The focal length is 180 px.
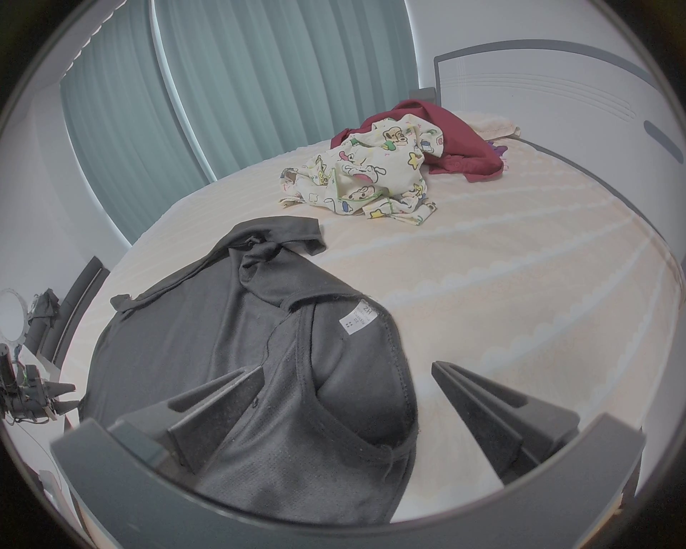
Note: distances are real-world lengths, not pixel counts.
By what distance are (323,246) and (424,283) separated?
0.416 feet

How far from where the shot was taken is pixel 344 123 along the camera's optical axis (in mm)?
1162

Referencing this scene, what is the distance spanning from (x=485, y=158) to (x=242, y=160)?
160.7 cm

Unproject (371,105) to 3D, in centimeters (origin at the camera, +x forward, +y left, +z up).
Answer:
(110.3, -22.5, 129.1)

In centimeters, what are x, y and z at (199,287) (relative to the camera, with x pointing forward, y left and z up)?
(23.3, 21.2, -2.0)

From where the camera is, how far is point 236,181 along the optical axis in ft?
2.484

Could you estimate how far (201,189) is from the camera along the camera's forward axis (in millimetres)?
1014

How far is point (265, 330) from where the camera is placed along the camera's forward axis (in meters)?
0.163

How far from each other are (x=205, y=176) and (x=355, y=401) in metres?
1.864

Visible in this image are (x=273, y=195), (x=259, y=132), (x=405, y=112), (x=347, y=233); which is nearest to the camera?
(x=347, y=233)

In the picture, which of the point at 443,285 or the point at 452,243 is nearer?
the point at 443,285

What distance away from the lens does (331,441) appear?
0.300 ft

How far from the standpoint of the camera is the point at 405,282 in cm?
17.2

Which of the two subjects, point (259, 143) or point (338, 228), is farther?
point (259, 143)

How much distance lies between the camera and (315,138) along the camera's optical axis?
1212mm

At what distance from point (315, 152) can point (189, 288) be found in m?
0.775

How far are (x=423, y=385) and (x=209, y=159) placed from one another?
73.00 inches

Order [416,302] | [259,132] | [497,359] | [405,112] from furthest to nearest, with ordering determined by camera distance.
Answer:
1. [259,132]
2. [405,112]
3. [416,302]
4. [497,359]

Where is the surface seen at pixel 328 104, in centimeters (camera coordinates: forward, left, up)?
(104.7, 10.1, 122.9)

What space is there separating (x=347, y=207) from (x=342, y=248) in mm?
75

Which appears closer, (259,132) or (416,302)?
(416,302)

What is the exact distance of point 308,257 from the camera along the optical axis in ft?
0.743

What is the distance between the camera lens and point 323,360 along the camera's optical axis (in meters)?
0.133
